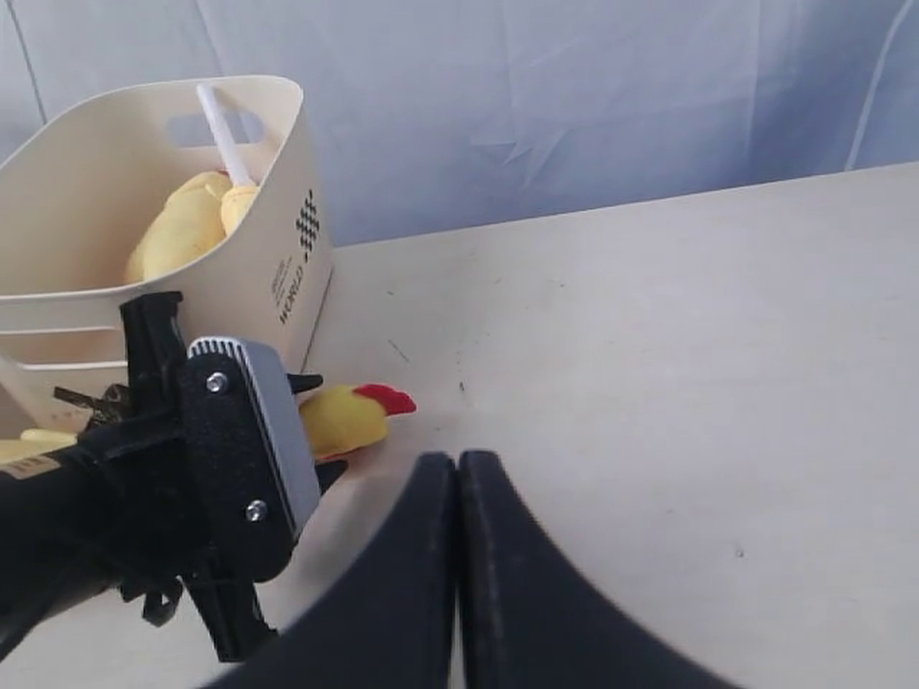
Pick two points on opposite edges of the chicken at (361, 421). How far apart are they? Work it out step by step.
Real span ≈ 3.4 cm
Opposite edges: (350, 387), (369, 444)
Apparent span = √((369 − 350)² + (444 − 387)²) = 60 px
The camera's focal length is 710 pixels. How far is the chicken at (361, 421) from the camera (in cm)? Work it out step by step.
Depth = focal length × real span ÷ apparent span = 710 × 3.4 ÷ 60 = 40.2 cm
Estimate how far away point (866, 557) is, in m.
0.344
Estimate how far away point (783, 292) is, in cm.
49.2
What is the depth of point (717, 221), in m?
0.562
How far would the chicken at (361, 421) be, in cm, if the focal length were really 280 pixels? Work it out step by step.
Depth = focal length × real span ÷ apparent span = 280 × 3.4 ÷ 60 = 15.9 cm
